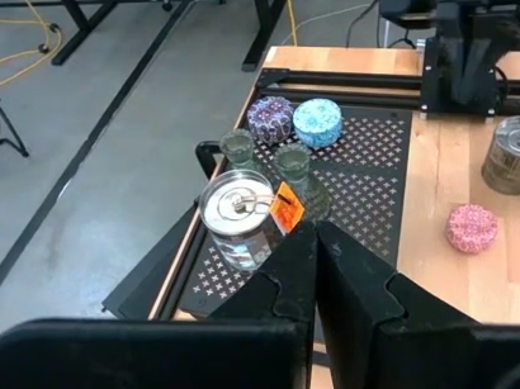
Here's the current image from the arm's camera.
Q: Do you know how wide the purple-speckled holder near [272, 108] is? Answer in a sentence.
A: For the purple-speckled holder near [272, 108], the width is 5.9 centimeters.
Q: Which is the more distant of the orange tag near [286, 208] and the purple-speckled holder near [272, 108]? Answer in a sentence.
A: Of the orange tag near [286, 208] and the purple-speckled holder near [272, 108], the one farther from the camera is the purple-speckled holder.
